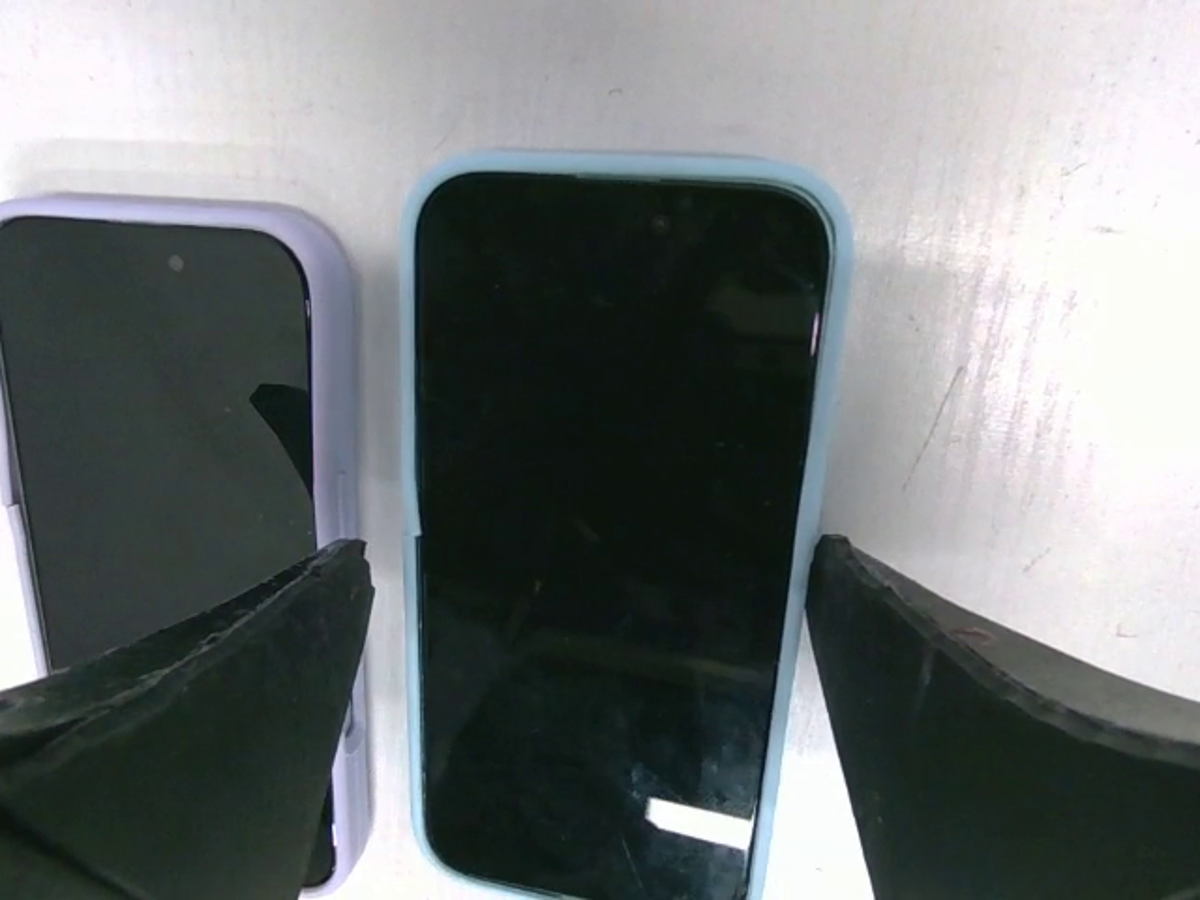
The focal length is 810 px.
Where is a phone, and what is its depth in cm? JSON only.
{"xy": [629, 280], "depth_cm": 13.1}
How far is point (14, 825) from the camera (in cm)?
5.9
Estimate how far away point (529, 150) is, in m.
0.140
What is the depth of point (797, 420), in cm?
13.4
